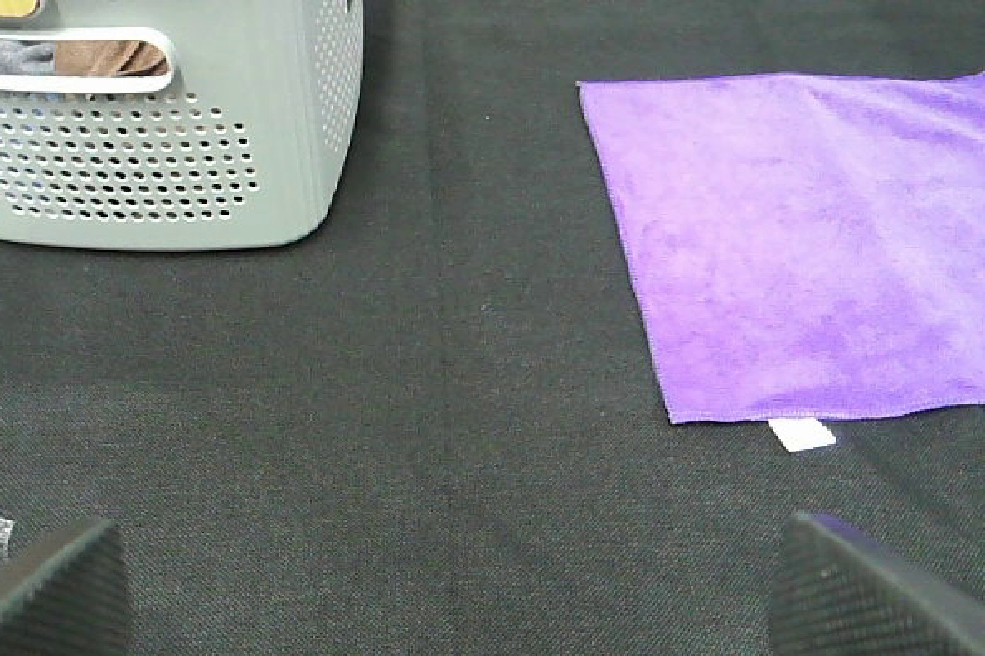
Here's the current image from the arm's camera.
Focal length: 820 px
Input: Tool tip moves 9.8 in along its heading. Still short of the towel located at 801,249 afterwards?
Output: Yes.
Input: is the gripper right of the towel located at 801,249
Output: No.
